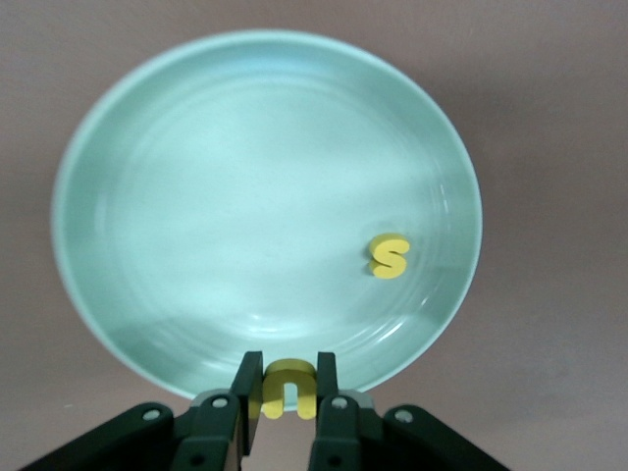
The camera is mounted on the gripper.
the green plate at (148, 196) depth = 0.182 metres
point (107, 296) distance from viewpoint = 0.190 metres
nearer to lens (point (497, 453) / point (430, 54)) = Point (430, 54)
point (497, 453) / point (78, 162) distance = 0.358 metres
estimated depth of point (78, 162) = 0.154 metres
